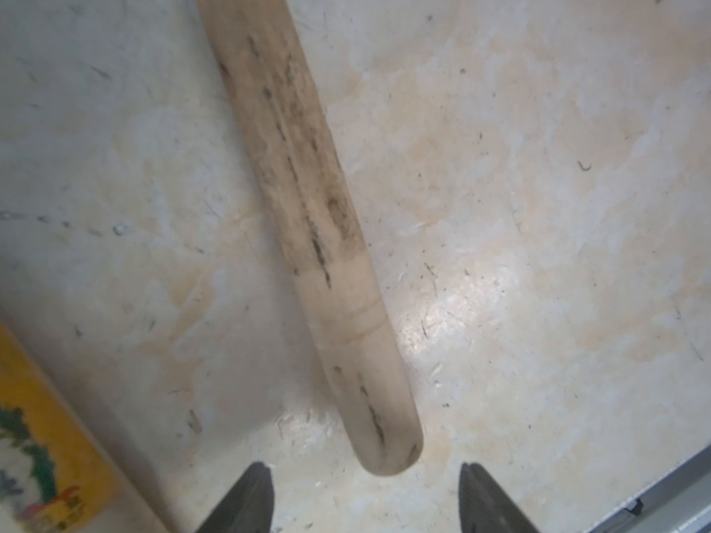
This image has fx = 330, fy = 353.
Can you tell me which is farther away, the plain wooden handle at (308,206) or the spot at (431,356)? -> spot at (431,356)
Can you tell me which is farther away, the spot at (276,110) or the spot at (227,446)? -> spot at (227,446)
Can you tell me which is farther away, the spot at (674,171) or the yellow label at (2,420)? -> spot at (674,171)
